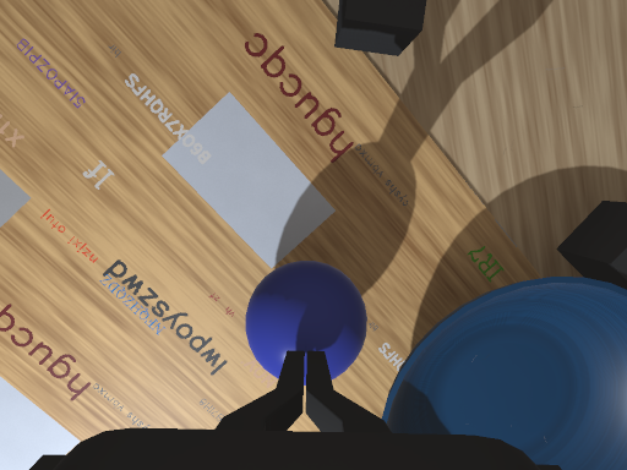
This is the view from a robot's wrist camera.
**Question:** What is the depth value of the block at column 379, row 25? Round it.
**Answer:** About 15cm

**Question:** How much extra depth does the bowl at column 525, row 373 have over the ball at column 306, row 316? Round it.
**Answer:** About 7cm

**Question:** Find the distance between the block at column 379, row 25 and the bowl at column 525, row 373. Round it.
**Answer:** About 20cm

